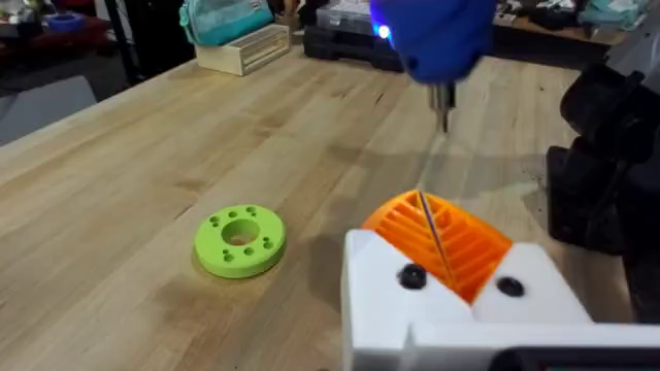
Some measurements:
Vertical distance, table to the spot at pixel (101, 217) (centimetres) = 0.0
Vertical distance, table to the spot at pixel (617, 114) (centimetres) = 13.9
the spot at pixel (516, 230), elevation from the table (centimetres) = 0.0
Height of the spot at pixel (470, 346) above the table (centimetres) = 22.5
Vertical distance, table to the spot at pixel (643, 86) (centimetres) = 16.5
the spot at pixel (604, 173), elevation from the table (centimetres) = 5.4
